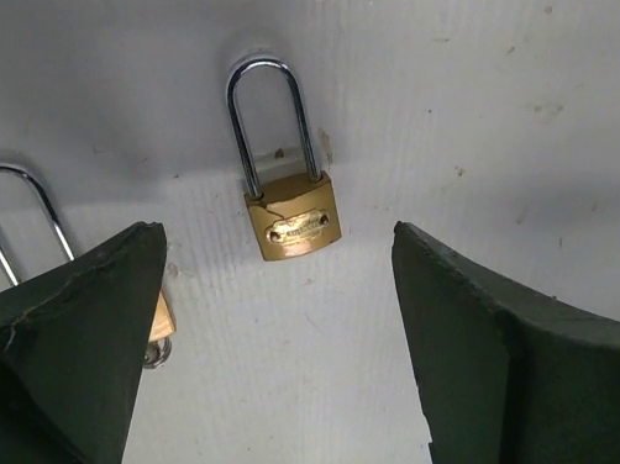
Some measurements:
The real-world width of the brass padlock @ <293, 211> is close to 1 inch.
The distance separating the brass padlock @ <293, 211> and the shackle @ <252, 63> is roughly 2 inches.
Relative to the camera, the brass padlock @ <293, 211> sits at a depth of 6 inches.
